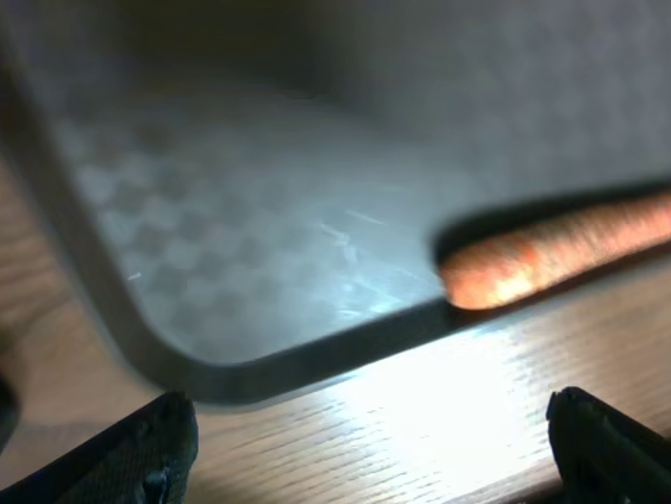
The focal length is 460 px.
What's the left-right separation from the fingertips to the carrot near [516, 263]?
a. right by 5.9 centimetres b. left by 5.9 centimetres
a

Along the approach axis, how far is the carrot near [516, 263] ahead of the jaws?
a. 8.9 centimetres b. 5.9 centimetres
a

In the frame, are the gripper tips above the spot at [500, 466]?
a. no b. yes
b

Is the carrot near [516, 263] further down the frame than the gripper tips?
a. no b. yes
a

